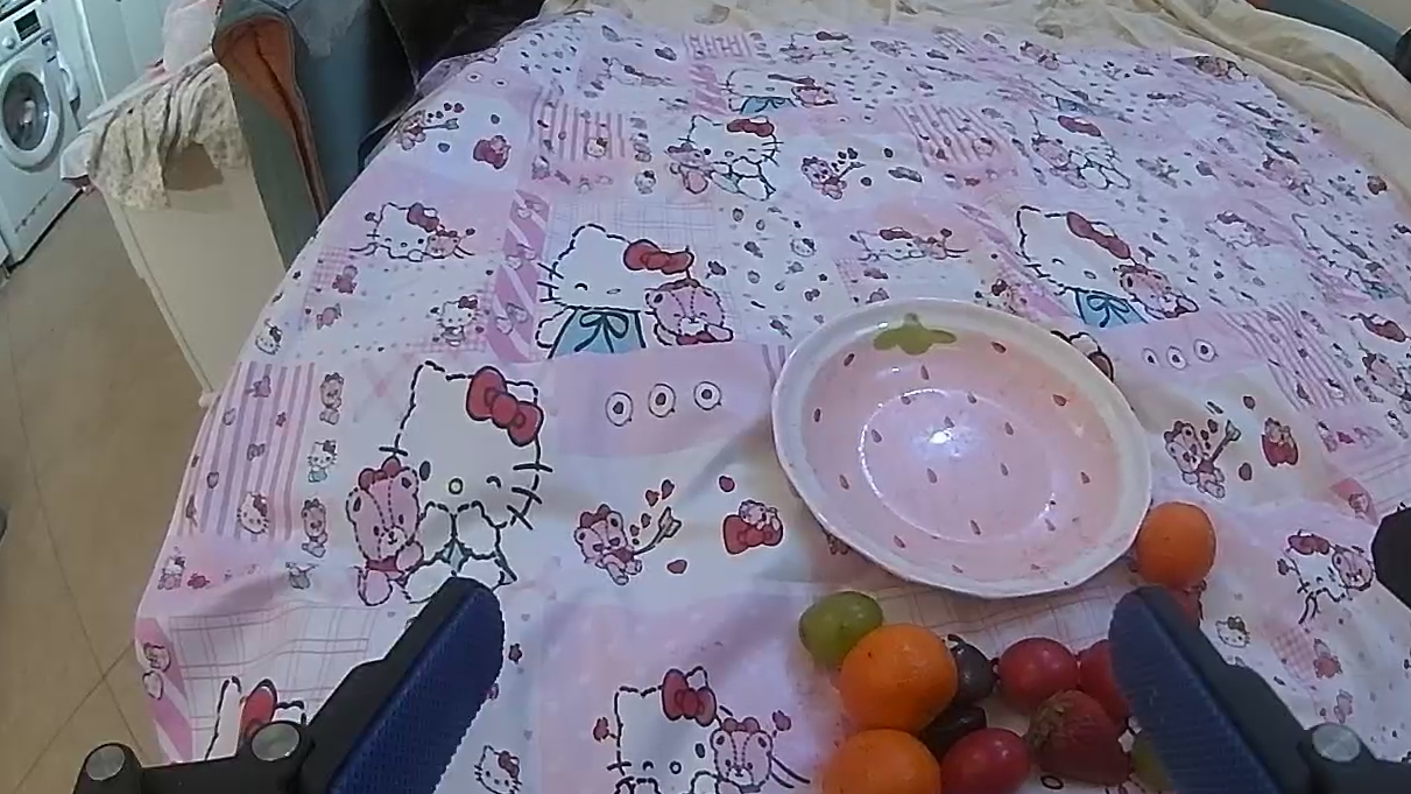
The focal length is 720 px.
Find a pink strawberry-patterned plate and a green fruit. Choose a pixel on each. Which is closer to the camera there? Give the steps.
Pink strawberry-patterned plate: pixel (945, 436), depth ≈ 37.7 cm
Green fruit: pixel (834, 620), depth ≈ 26.6 cm
Comparison: 26.6 < 37.7
Closer: green fruit
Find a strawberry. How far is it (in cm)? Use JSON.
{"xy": [1074, 742], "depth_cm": 22.5}
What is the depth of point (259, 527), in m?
0.263
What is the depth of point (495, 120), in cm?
47.8
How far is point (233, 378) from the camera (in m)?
0.295
